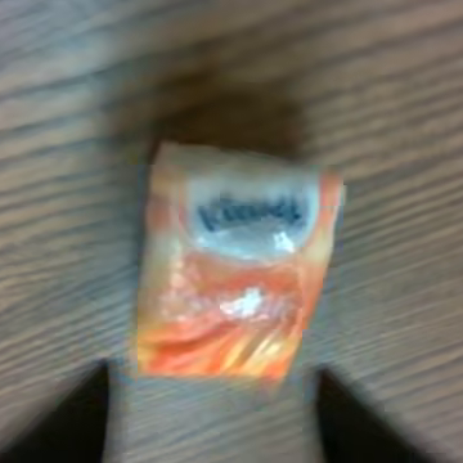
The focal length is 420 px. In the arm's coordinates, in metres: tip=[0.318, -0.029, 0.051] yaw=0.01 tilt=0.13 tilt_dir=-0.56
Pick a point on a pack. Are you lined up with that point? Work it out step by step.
Pack: pixel (236, 263)
Spot straight below the gripper: (209, 333)
Offset right in the picture ~ 0.006 m
Offset up in the picture ~ 0.020 m
Picture right, in the arm's axes = (cos(yaw), sin(yaw)) = (cos(0.01), sin(0.01)) = (1.000, 0.010)
Picture up, in the arm's axes = (-sin(yaw), cos(yaw)) = (-0.010, 1.000)
Move = offset right * picture right + offset up * picture up = 0.006 * (1.000, 0.010) + 0.020 * (-0.010, 1.000) = (0.006, 0.020) m
Target = tip + move = (0.318, -0.029) + (0.006, 0.020) = (0.324, -0.009) m
Distance to move = sqrt(0.006**2 + 0.020**2) = 0.021 m
Lined up (within 0.02 m)? 0.021 >= 0.02, so no
